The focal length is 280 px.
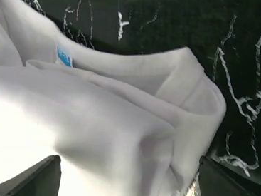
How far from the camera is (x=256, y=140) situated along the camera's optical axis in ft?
0.465

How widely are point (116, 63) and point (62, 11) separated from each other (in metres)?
0.060

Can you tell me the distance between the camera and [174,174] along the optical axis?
16.0cm

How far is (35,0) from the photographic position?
0.704 feet

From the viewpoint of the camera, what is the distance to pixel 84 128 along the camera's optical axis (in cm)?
14.2

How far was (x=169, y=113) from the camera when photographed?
14.6 cm

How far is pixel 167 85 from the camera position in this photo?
15.1 centimetres

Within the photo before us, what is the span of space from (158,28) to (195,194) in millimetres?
102

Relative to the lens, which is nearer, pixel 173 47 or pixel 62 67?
pixel 173 47

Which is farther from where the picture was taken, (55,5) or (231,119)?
(55,5)

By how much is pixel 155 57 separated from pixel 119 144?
57 mm

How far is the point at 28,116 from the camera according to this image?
151mm

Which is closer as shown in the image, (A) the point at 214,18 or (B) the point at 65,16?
(A) the point at 214,18

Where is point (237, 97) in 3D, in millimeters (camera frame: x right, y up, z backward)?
(55, 0, -144)

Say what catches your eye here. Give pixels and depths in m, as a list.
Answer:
- white t-shirt (78, 137): 0.144 m

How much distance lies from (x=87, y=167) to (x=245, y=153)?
0.085 meters

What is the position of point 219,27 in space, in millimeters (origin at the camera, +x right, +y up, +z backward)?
(45, 35, -143)

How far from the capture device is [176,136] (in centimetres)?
14.7
